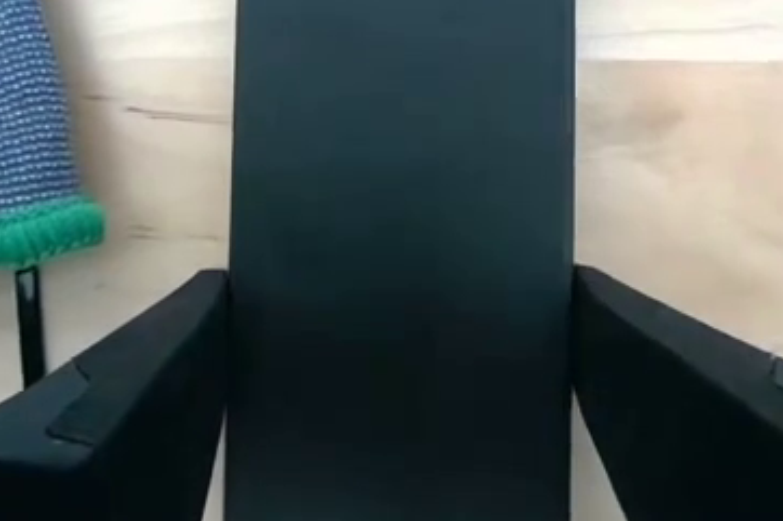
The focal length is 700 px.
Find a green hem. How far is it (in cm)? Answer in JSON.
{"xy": [35, 232], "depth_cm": 9.8}
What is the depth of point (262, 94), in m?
0.10
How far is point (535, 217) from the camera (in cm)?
10.0
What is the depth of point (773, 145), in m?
0.10
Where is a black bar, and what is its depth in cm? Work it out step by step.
Location: (401, 254)
Opposite edges: (233, 173), (568, 176)
Size in the image = √((568 - 233)² + (176 - 173)²) = 335 px
Real size ≈ 4.8 cm
Depth = focal length × real size / size in the image = 700 × 4.8 / 335 = 10.0 cm
